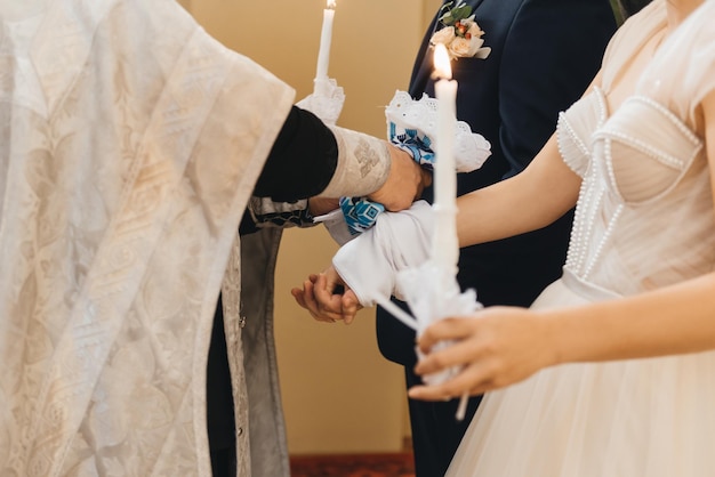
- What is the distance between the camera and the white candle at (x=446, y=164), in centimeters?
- The depth is 132.4 centimeters.
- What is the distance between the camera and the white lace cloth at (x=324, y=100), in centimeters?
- The depth is 203.9 centimeters.
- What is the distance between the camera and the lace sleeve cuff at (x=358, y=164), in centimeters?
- The depth is 190.6 centimeters.
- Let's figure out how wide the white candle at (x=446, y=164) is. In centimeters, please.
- Around 2.0 centimeters across.
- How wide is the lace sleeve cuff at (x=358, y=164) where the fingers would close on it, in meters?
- Looks like 0.091 meters.
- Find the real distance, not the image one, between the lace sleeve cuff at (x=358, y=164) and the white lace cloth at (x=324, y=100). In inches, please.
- Around 6.9 inches, point to point.
